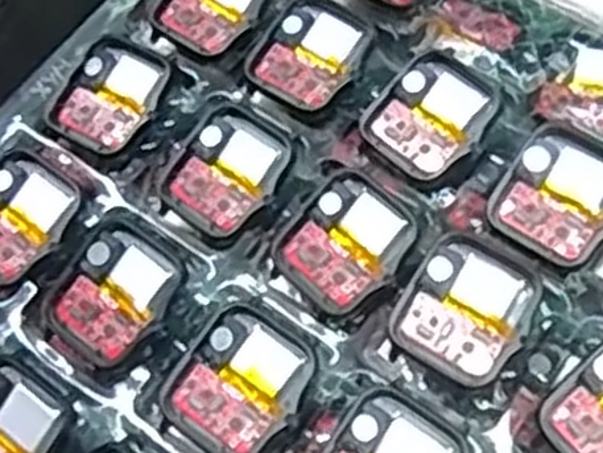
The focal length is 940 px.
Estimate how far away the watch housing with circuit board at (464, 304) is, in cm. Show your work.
Edges: (504, 258), (435, 372)
Actual size ≈ 4.1 cm
Size in pixels = √((504 − 435)² + (372 − 258)²) = 133 px
Depth = focal length × actual size / size in pixels = 940 × 4.1 / 133 = 29.0 cm
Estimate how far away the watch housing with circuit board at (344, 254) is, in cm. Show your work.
Edges: (392, 193), (303, 300)
Actual size ≈ 4.5 cm
Size in pixels = √((392 − 303)² + (300 − 193)²) = 139 px
Depth = focal length × actual size / size in pixels = 940 × 4.5 / 139 = 30.4 cm
